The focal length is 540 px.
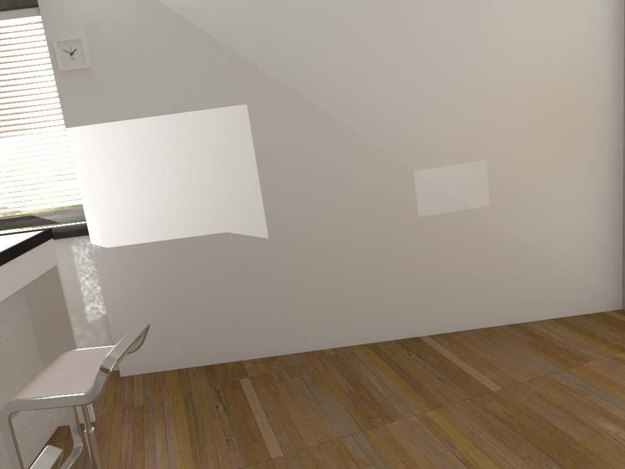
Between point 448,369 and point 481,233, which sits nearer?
point 448,369

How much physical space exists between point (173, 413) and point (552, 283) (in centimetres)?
255

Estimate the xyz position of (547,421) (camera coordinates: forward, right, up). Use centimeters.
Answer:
(258, 112, -89)

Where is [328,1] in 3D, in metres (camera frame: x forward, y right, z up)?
(3.16, 0.09, 1.36)

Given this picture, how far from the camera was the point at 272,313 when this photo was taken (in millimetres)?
3568

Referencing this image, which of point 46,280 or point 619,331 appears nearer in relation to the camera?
point 46,280

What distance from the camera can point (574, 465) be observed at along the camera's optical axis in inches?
89.1

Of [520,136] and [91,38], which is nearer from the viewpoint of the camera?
[91,38]

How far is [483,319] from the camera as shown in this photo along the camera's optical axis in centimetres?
365

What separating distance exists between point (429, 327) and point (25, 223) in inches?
110

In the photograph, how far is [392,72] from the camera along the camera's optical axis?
3267mm

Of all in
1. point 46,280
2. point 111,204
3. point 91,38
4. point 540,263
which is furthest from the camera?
point 540,263

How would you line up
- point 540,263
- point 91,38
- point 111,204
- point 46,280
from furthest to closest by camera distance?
point 540,263 → point 111,204 → point 91,38 → point 46,280

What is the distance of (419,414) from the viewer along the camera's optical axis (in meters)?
2.76

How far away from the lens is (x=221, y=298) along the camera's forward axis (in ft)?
11.6

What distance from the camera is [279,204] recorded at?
134 inches

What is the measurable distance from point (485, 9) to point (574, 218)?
4.72ft

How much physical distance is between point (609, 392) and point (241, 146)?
2.43 m

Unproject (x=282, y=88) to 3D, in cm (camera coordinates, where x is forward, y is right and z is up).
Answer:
(326, -18, 88)

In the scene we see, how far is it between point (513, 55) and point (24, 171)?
10.6 feet

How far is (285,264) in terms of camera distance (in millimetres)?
3498

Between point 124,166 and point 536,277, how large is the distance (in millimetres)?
2744

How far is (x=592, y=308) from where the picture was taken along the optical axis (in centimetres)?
367
